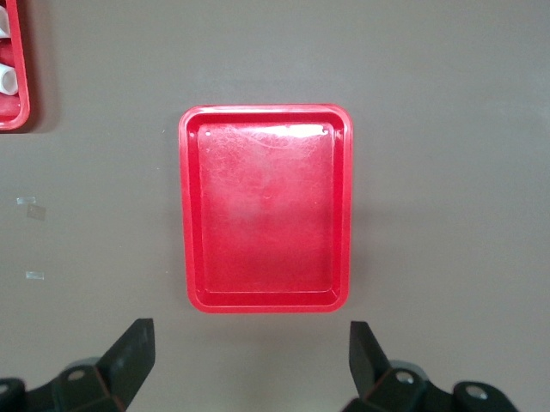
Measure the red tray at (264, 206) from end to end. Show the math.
Physical span ≈ 33.0 cm
Endpoints: (265, 106), (268, 312)
Span in pixels = √((268 - 265)² + (312 - 106)²) = 206 px
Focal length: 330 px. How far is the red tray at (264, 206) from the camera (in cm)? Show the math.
Depth = focal length · physical span / span in pixels = 330 · 33.0 / 206 = 52.9 cm
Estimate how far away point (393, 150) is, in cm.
53.4
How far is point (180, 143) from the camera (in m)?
0.507
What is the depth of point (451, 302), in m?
0.572
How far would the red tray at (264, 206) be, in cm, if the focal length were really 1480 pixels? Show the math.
Depth = focal length · physical span / span in pixels = 1480 · 33.0 / 206 = 237.1 cm
